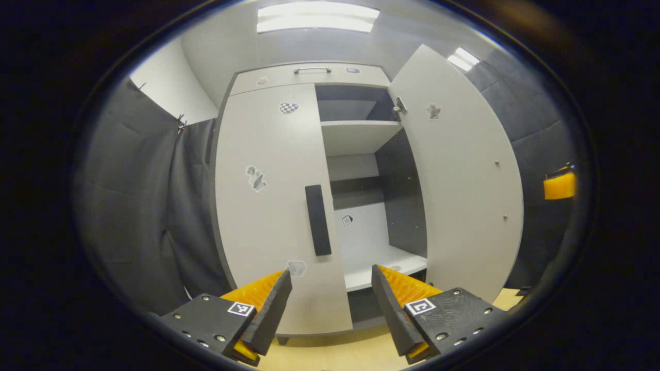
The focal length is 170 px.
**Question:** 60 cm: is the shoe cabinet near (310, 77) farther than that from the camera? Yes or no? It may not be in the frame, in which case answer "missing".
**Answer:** no

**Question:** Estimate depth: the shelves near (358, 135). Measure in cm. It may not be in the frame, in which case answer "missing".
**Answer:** 50.4

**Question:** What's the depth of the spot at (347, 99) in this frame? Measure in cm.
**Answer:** 50.3

